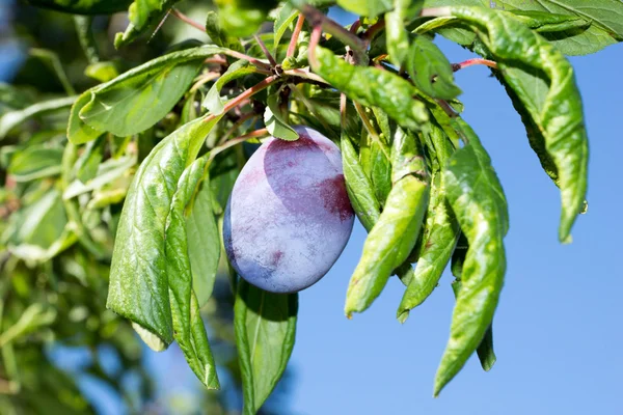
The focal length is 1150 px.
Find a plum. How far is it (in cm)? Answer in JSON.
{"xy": [288, 213], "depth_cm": 30.9}
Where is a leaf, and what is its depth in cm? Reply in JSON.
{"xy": [482, 249], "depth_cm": 26.2}
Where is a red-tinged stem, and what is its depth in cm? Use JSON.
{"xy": [246, 94], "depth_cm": 32.0}
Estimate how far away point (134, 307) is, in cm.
29.0
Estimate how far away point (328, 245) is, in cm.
31.2
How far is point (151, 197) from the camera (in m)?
0.300
